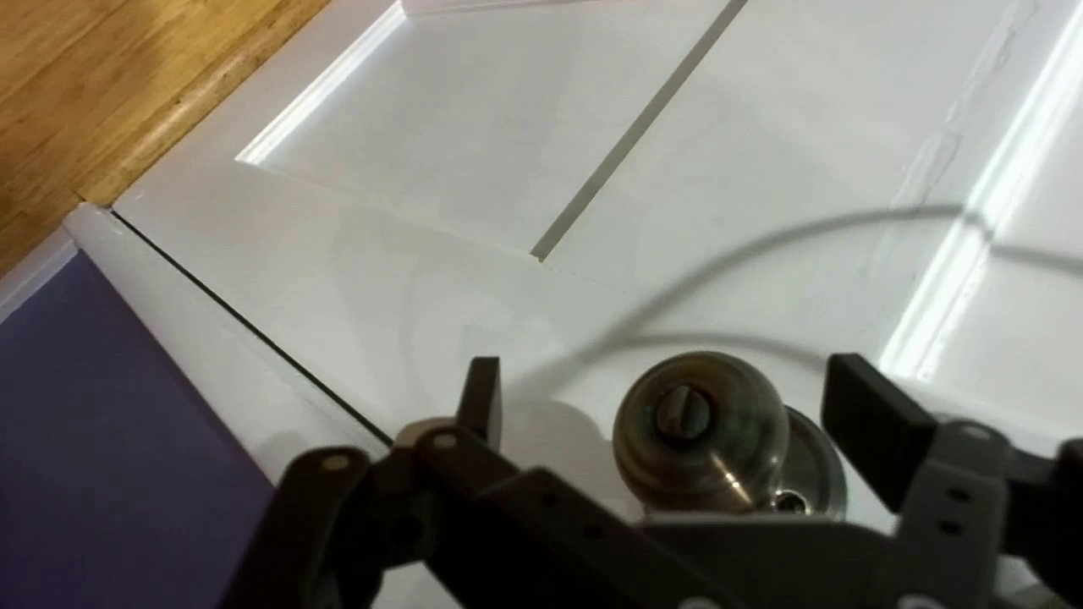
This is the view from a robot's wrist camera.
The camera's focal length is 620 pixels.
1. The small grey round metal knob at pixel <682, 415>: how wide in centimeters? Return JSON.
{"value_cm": 1.7}
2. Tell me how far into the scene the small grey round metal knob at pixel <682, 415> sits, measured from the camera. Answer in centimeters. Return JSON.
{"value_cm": 17.9}
